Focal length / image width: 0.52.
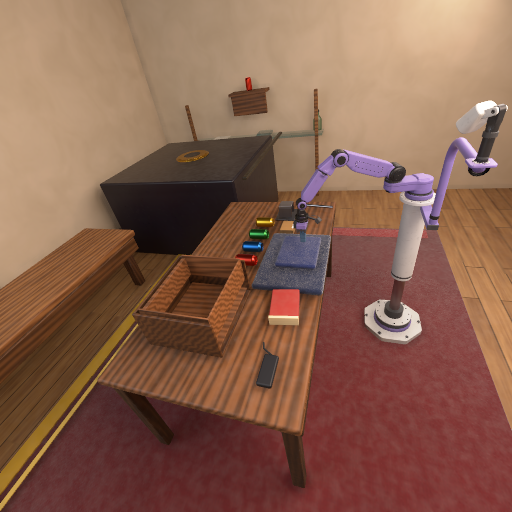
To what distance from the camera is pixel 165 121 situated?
3870 mm

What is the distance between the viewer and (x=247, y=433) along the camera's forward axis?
1534 mm

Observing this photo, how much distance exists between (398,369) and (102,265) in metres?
2.279

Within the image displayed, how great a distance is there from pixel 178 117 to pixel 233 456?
12.651 ft

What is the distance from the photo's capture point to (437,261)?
2388 millimetres

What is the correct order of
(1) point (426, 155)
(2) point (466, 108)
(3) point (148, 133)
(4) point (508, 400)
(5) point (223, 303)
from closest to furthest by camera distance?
(5) point (223, 303) < (4) point (508, 400) < (2) point (466, 108) < (1) point (426, 155) < (3) point (148, 133)

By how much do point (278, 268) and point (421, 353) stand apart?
3.619 ft

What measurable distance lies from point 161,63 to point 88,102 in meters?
1.132

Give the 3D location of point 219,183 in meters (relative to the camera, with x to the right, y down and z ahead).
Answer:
(-0.309, -0.615, 2.361)

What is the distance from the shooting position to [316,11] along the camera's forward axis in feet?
8.972

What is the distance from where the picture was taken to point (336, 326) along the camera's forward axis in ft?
6.591

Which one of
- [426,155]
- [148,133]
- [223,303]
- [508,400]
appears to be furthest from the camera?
[148,133]

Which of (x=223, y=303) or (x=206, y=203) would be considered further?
(x=206, y=203)

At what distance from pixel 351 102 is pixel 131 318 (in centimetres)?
318.0

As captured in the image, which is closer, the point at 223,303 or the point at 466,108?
the point at 223,303

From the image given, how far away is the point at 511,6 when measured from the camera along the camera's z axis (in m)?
2.366

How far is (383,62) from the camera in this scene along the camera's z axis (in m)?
2.825

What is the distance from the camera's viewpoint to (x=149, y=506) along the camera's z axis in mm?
1341

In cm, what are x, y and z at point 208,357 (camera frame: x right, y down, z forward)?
(-19.7, 42.1, 115.4)

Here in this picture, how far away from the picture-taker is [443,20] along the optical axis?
99.54 inches

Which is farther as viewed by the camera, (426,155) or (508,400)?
(426,155)

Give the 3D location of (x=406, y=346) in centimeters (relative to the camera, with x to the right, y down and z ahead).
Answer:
(97.6, 58.7, 180.6)

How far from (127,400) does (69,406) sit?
91.1 centimetres
